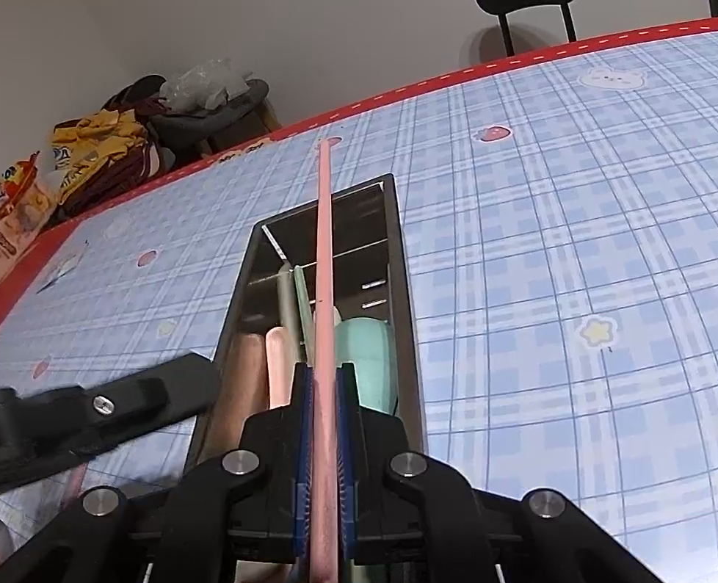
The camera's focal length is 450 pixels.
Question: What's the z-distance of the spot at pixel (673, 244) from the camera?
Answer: approx. 19.3 centimetres

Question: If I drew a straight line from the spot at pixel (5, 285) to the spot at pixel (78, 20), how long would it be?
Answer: approx. 94.0 centimetres

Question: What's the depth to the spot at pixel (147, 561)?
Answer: approx. 6.6 centimetres

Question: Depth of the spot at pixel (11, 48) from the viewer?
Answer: approx. 80.1 centimetres

